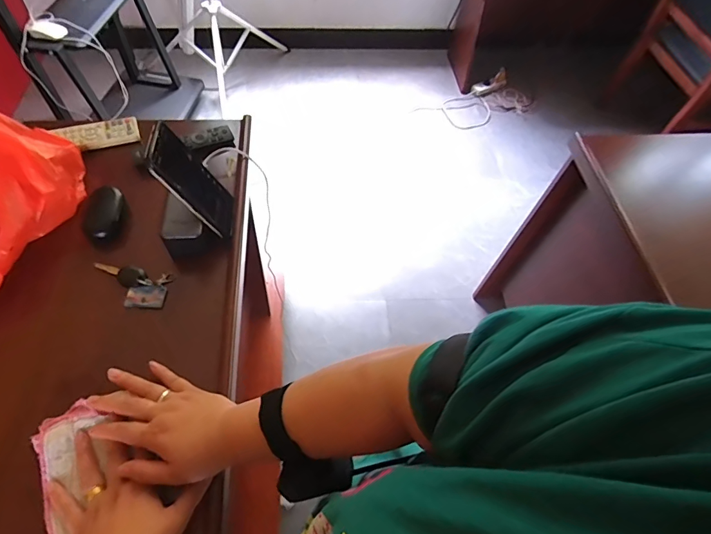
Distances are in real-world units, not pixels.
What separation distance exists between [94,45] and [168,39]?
2.561ft

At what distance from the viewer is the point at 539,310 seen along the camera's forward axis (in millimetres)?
271

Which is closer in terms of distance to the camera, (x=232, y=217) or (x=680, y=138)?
(x=232, y=217)

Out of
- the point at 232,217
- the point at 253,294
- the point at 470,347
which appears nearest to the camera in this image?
the point at 470,347

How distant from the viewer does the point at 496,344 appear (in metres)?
0.27

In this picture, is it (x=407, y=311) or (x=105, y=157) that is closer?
(x=105, y=157)

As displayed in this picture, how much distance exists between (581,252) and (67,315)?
997 mm

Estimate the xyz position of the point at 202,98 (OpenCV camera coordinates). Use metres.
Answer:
(-0.765, -0.836, 2.021)

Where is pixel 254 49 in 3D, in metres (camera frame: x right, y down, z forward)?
(-0.533, -1.131, 2.154)

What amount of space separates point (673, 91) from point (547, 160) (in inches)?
31.52

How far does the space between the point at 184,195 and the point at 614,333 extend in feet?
1.49

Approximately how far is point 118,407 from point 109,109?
1489 millimetres

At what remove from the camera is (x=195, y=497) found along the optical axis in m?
0.39

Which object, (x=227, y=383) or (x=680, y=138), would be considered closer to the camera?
(x=227, y=383)

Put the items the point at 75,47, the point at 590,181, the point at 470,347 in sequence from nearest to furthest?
the point at 470,347, the point at 590,181, the point at 75,47

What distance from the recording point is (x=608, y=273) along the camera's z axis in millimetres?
982

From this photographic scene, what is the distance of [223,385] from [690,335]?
408 millimetres

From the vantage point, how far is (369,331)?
1.48 meters

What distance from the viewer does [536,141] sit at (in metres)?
2.10

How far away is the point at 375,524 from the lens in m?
0.23

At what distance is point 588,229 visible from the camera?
3.021 feet

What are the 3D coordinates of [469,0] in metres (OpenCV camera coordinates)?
(0.570, -1.357, 2.219)

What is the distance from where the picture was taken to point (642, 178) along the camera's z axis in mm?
1200
